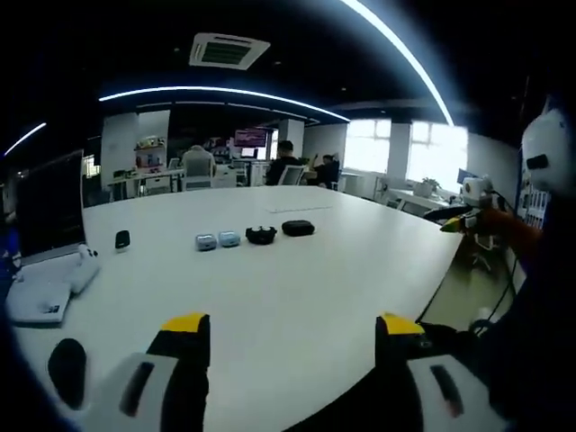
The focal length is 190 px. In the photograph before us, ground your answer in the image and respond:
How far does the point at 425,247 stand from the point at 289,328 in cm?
50.6

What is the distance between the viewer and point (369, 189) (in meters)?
5.023

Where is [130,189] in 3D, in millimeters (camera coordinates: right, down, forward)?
(-3799, -891, 3213)

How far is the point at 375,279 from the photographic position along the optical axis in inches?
12.99

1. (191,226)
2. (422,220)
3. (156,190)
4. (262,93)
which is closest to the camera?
(191,226)

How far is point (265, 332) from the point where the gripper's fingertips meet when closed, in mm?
120

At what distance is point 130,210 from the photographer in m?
0.611

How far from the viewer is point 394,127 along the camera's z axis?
410.7cm

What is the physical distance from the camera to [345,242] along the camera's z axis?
1.597 feet

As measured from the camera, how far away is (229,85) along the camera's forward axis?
9.900ft

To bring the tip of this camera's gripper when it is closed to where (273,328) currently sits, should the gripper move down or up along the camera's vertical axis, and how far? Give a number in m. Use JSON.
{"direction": "down", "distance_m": 0.078}

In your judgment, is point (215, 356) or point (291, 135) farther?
point (291, 135)

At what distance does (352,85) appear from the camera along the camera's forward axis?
293.3 cm

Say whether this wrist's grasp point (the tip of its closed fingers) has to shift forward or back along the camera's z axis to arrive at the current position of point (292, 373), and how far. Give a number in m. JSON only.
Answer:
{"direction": "forward", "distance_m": 0.031}

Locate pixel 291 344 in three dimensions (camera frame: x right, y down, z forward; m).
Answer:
(-0.001, 0.138, 0.194)

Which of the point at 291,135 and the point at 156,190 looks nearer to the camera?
the point at 156,190

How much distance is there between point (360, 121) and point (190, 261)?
610.5 cm

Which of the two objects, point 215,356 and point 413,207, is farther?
point 413,207

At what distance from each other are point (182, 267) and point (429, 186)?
272.8cm

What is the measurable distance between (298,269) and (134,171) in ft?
12.675

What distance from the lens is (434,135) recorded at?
3272 millimetres

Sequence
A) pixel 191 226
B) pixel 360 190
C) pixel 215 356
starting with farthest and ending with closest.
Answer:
pixel 360 190
pixel 191 226
pixel 215 356

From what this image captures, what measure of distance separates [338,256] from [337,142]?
6078 millimetres

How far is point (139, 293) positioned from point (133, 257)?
13.9 centimetres

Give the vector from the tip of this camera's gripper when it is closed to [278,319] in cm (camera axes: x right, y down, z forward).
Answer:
(-1.6, 7.2, 10.8)

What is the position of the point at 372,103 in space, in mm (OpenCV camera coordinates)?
(1942, -3012, 3590)

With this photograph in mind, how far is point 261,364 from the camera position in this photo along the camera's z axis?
163 millimetres
